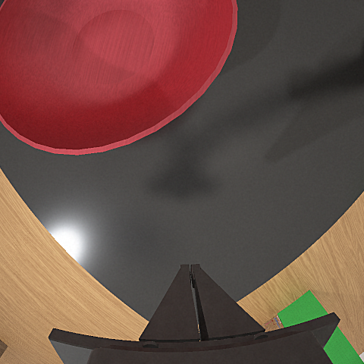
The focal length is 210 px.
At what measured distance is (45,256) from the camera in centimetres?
113.1

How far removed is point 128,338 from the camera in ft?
4.287

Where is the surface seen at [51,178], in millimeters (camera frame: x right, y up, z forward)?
(-123, 3, 176)

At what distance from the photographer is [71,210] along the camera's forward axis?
183 mm

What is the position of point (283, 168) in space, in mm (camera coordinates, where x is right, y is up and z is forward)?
(94, 12, 181)

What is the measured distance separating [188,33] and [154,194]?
0.449 feet

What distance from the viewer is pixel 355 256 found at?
4.030 feet

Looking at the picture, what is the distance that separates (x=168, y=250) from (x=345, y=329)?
276.5cm

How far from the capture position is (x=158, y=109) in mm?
133

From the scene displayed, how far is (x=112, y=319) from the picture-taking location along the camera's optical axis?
1.254 m

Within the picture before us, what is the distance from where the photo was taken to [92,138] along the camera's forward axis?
0.127m

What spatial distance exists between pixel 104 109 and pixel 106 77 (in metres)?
0.032

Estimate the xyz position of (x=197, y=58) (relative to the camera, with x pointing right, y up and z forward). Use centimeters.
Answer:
(1.1, 8.6, 13.1)

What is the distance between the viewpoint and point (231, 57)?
15.9 centimetres

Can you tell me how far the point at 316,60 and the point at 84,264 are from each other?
12.54 inches

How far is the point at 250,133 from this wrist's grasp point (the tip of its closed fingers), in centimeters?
12.1

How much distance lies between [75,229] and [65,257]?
1212 millimetres

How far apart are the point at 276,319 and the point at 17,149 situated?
1.766m

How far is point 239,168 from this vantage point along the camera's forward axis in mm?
180
